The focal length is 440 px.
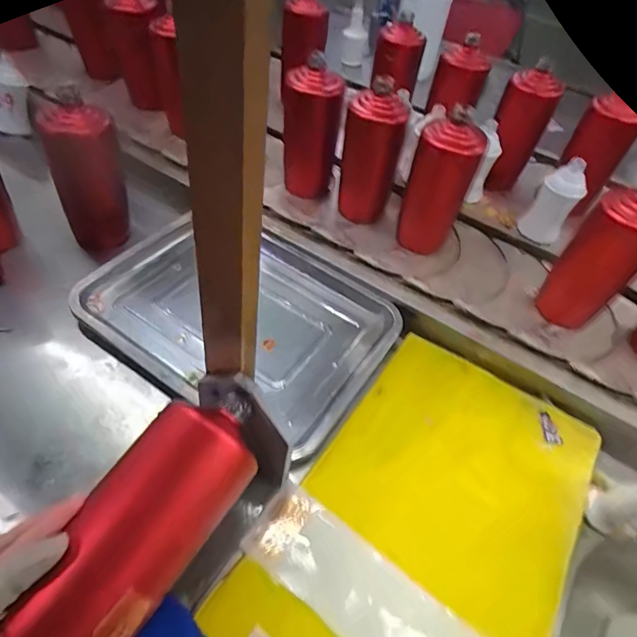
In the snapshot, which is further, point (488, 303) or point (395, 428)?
point (488, 303)

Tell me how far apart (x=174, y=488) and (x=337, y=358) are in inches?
10.62

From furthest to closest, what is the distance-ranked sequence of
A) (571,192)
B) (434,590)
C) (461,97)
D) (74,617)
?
(461,97) > (571,192) > (434,590) > (74,617)

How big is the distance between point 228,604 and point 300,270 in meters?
0.41

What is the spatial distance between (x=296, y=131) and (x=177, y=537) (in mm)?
589

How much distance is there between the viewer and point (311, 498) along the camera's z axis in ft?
1.37

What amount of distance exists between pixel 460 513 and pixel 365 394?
153 millimetres

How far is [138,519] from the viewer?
281 millimetres

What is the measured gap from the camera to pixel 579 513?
1.431ft

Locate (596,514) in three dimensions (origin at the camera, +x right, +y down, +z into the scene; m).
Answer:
(0.276, 0.195, 0.435)

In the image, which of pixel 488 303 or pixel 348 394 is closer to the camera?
pixel 348 394

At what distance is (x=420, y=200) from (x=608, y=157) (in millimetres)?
332

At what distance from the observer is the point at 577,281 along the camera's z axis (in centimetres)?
54.6

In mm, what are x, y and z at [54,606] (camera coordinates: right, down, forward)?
(-154, 167, 255)

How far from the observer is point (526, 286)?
2.048ft

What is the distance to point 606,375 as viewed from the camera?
21.31 inches

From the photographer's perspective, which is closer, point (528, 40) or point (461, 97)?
point (461, 97)

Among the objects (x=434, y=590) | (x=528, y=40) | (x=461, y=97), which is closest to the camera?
(x=434, y=590)

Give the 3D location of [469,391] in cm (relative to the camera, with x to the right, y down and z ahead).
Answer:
(17.9, 8.6, 52.0)

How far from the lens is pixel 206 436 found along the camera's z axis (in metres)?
0.31

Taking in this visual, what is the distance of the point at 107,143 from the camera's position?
1.907 feet

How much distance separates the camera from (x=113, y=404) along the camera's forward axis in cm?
45.8

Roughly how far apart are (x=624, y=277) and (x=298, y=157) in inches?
19.27
